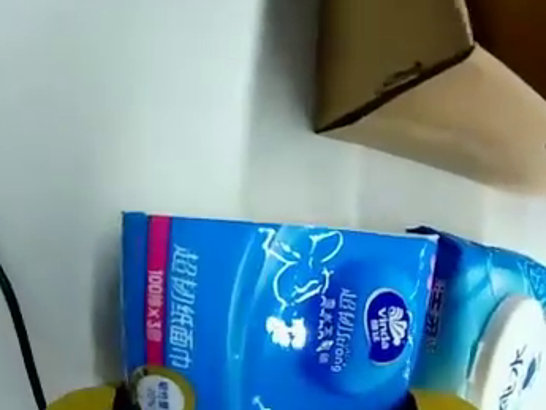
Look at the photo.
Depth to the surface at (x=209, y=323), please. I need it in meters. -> 0.071m
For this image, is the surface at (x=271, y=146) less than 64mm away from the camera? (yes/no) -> no
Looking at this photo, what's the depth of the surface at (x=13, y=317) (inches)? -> 4.0in
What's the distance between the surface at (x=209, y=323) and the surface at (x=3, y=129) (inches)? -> 4.8in
